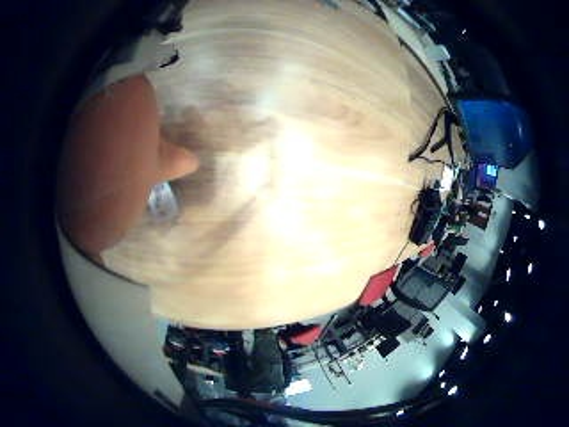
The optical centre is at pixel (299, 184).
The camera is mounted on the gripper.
In camera coordinates, the point at (340, 130) has a depth of 0.14 m.
Seen from the camera, the point at (397, 173) lies at a depth of 0.19 m.
From where the picture was taken, the point at (360, 155) is about 0.16 m away.
The z-distance from the camera to the point at (356, 169) is 0.16 m.
The distance between the lens and the point at (388, 100) is 0.15 m.
The point at (379, 173) and the point at (340, 130) sit about 0.09 m from each other.
